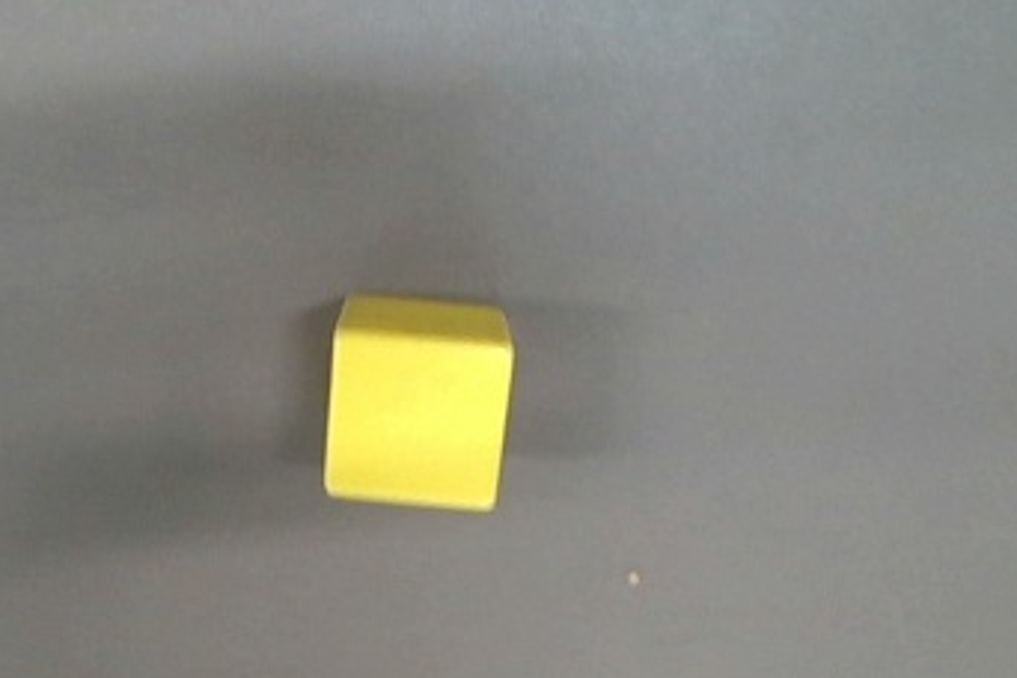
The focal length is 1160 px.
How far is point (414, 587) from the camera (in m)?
0.40
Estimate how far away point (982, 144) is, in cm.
33.3
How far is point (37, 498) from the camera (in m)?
0.39
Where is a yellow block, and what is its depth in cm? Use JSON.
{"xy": [423, 367], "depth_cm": 32.2}
